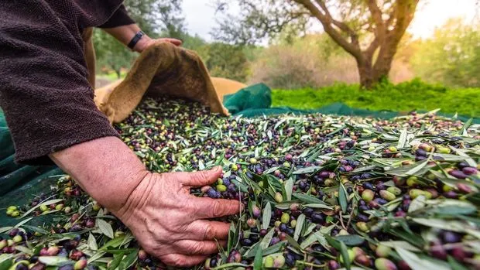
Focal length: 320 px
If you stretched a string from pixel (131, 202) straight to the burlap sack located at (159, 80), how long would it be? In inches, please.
It's about 36.5 in.

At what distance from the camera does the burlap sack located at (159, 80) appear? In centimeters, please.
Maybe 152.8 cm.

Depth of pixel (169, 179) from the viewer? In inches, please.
Approximately 29.7 in.

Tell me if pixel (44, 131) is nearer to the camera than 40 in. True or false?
true

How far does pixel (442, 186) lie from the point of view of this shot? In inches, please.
It's 24.6 in away.

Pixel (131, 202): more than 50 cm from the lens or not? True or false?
true

